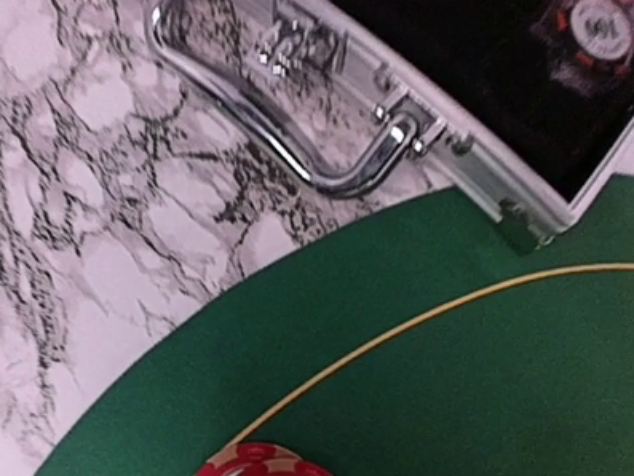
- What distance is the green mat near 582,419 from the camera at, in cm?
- 16.1 cm
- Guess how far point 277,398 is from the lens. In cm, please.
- 15.3 cm
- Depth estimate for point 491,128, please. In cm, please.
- 15.6 cm
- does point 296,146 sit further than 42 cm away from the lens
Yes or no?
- No
